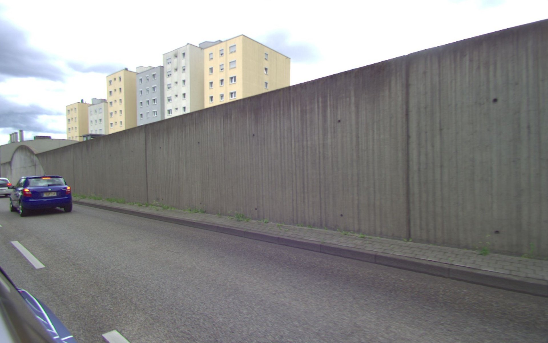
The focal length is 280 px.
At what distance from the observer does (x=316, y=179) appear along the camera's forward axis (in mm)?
6377

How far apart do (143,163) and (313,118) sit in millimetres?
8442

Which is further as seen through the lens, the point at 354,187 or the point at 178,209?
the point at 178,209

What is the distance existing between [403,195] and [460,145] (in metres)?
1.21

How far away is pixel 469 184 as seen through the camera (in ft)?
14.9

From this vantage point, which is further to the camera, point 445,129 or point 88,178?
point 88,178

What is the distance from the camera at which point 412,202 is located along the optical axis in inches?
201

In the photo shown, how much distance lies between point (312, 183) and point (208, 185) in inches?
153

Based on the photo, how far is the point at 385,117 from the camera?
5.34 meters

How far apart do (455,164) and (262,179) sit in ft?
14.1

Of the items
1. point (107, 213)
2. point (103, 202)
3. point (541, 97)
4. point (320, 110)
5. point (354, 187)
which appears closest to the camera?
point (541, 97)

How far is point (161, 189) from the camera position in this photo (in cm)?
1104

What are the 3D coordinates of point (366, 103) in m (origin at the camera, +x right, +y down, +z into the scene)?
(1.90, -1.27, 5.59)

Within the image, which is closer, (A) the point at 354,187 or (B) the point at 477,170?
(B) the point at 477,170

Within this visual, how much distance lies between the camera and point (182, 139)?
32.6 feet

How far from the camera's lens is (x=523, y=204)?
13.5 ft

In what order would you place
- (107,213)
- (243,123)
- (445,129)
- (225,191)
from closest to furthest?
1. (445,129)
2. (243,123)
3. (225,191)
4. (107,213)

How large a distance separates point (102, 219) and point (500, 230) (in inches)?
419

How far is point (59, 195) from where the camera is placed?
417 inches

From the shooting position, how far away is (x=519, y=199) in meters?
4.12

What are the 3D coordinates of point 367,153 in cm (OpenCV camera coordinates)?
(192, -32, 560)

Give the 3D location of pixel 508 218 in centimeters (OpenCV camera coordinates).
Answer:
(351, 68, 418)

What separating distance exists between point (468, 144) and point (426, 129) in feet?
2.16
